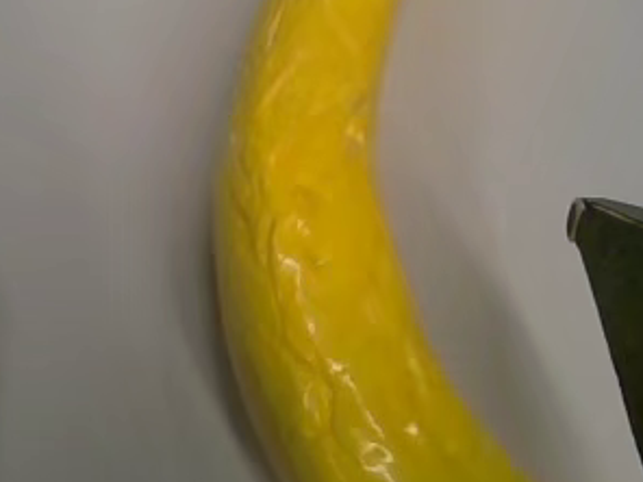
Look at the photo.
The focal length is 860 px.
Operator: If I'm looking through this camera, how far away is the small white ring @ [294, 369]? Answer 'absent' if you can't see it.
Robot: absent
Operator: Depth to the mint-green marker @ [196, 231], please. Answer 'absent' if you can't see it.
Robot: absent
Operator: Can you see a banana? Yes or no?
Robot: Yes
